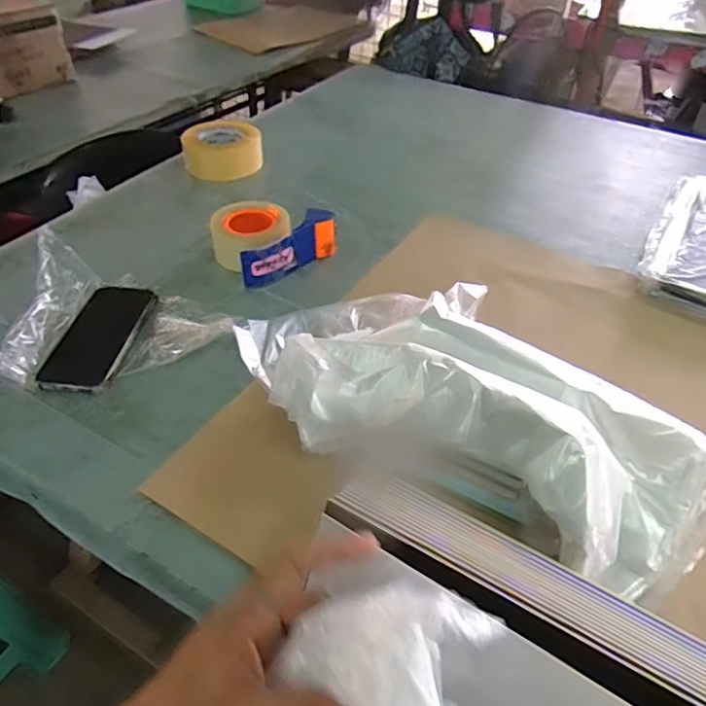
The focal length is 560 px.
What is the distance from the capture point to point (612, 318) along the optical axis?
70.9 cm

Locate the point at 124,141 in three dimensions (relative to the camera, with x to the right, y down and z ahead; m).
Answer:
(-0.540, -0.501, 1.330)

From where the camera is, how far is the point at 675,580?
0.444 m

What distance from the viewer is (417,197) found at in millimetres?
990

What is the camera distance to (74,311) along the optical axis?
70.8cm

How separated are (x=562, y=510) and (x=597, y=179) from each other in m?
0.821

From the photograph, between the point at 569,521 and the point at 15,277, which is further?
the point at 15,277

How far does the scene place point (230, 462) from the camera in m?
0.553

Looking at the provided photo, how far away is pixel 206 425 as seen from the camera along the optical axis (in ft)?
1.883

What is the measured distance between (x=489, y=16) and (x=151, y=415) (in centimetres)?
220.6

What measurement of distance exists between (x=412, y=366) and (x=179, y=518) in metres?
0.255

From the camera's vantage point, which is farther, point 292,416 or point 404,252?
point 404,252

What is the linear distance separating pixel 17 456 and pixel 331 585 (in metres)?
0.434

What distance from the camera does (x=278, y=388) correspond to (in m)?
0.510

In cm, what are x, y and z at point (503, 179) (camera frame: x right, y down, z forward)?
(28.5, -33.0, 106.7)

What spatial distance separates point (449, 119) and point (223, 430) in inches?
39.95

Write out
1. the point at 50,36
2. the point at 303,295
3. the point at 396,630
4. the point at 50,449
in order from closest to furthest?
the point at 396,630
the point at 50,449
the point at 303,295
the point at 50,36

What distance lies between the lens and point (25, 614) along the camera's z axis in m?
1.124

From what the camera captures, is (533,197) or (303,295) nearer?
(303,295)

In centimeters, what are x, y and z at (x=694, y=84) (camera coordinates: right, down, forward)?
(136.3, -107.2, 223.9)

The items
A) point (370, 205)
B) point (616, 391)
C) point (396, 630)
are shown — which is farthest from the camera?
point (370, 205)

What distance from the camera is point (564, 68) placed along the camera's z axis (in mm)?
1930

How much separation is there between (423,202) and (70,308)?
0.588m
